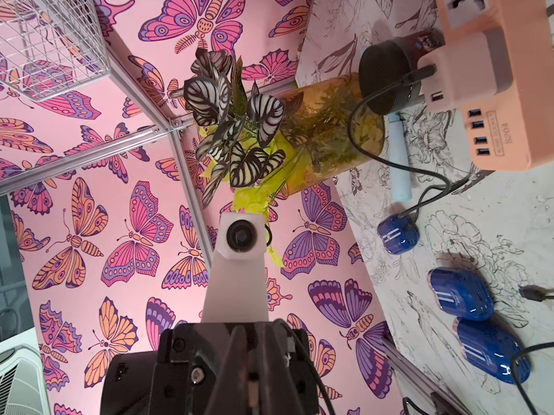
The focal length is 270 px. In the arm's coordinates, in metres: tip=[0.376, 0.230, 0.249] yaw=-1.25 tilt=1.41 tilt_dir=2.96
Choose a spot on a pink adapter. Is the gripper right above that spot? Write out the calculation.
Pink adapter: pixel (458, 64)
Going straight down, the gripper lands: right of the image
Error right in the image ≈ -0.084 m
Error up in the image ≈ -0.079 m
Image right, in the arm's axes = (cos(yaw), sin(yaw)) = (cos(-1.25), sin(-1.25)) = (0.315, -0.949)
Image up, in the arm's axes = (-sin(yaw), cos(yaw)) = (0.949, 0.315)
Move = error right × image right + error up × image up = -0.084 × (0.315, -0.949) + (-0.079) × (0.949, 0.315) = (-0.101, 0.055) m
New position = tip + move = (0.376, 0.230) + (-0.101, 0.055) = (0.275, 0.285) m
Length of the move = √((-0.101)² + 0.055²) = 0.115 m
Lined up (within 0.02 m)? 0.115 ≥ 0.02, so no
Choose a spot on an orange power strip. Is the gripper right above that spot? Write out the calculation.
Orange power strip: pixel (537, 105)
Going straight down, the gripper lands: right of the image
Error right in the image ≈ -0.043 m
Error up in the image ≈ -0.086 m
Image right, in the arm's axes = (cos(yaw), sin(yaw)) = (cos(-1.25), sin(-1.25)) = (0.315, -0.949)
Image up, in the arm's axes = (-sin(yaw), cos(yaw)) = (0.949, 0.315)
Move = error right × image right + error up × image up = -0.043 × (0.315, -0.949) + (-0.086) × (0.949, 0.315) = (-0.095, 0.014) m
New position = tip + move = (0.376, 0.230) + (-0.095, 0.014) = (0.281, 0.244) m
Length of the move = √((-0.095)² + 0.014²) = 0.096 m
Lined up (within 0.02 m)? 0.096 ≥ 0.02, so no
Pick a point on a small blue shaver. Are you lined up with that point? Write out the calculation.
Small blue shaver: pixel (397, 235)
Going straight down, the gripper lands: right of the image
Error right in the image ≈ 0.067 m (measured in the arm's xy plane; from this camera angle, the point appears left of the landing spot)
Error up in the image ≈ -0.322 m
Image right, in the arm's axes = (cos(yaw), sin(yaw)) = (cos(-1.25), sin(-1.25)) = (0.315, -0.949)
Image up, in the arm's axes = (-sin(yaw), cos(yaw)) = (0.949, 0.315)
Move = error right × image right + error up × image up = 0.067 × (0.315, -0.949) + (-0.322) × (0.949, 0.315) = (-0.284, -0.165) m
New position = tip + move = (0.376, 0.230) + (-0.284, -0.165) = (0.092, 0.065) m
Length of the move = √((-0.284)² + (-0.165)²) = 0.328 m
Lined up (within 0.02 m)? 0.328 ≥ 0.02, so no
